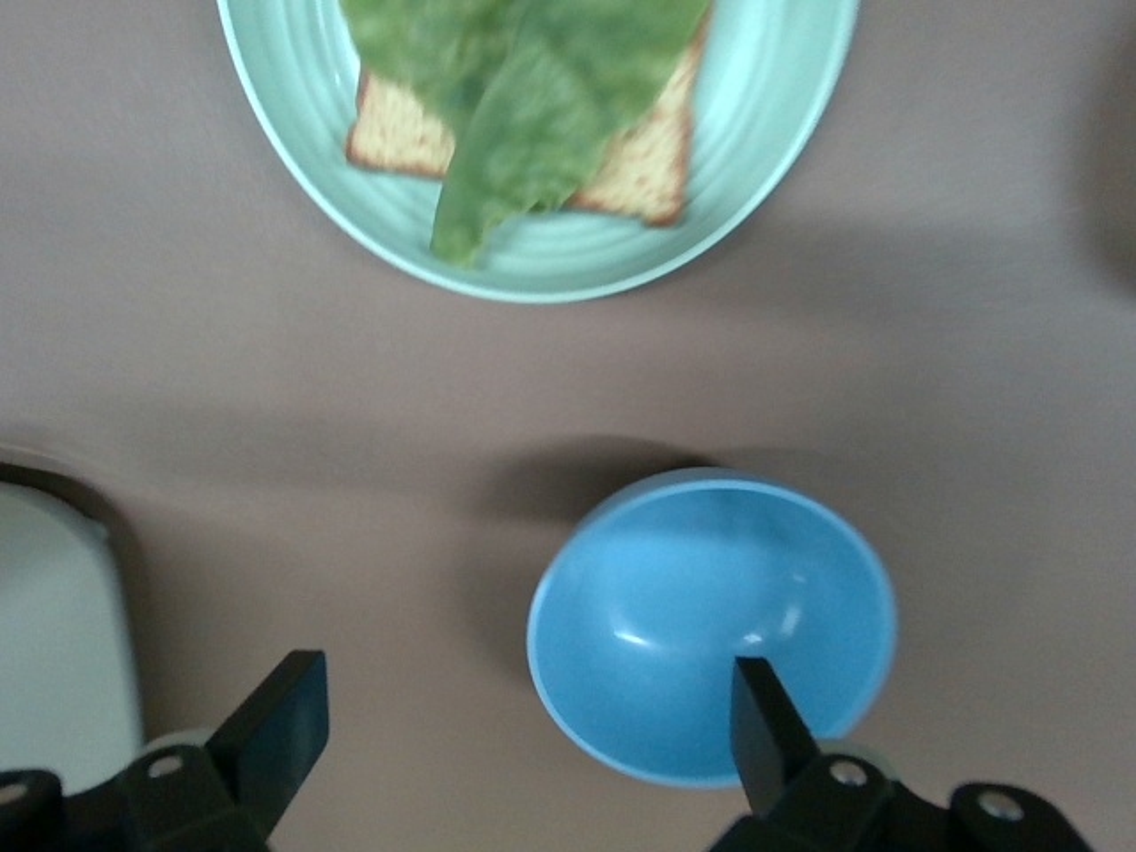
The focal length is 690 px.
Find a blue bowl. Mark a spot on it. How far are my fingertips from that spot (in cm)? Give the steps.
Where the fingertips would meet: pixel (530, 693), depth ≈ 16.4 cm
Blue bowl: pixel (707, 567), depth ≈ 30.2 cm
Forward = object depth - fingertip depth = 30.2 - 16.4 = 13.8 cm
Right of the fingertips ≈ 6.9 cm
Down from the fingertips ≈ -0.4 cm
Total distance = √(forward² + right² + down²) = √(13.8² + 6.9² + (-0.4)²) = 15.4 cm
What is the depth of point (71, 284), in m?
0.270
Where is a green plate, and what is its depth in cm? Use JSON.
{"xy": [774, 52], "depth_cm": 23.0}
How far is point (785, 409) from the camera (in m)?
0.283
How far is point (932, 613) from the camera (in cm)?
31.3
